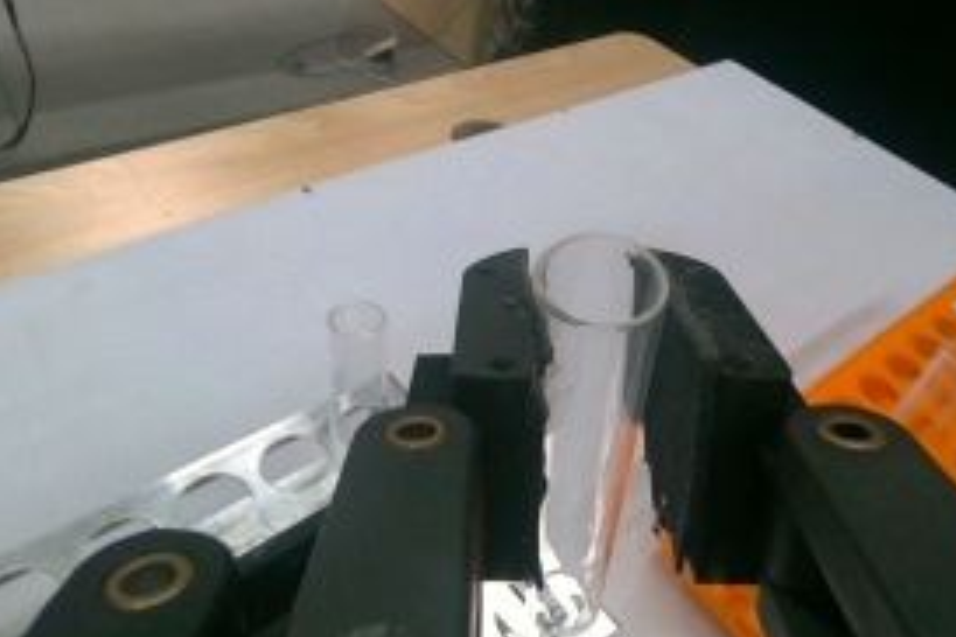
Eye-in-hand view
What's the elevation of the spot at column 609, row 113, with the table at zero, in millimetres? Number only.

0

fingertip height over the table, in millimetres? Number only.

174

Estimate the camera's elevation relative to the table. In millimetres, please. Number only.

255

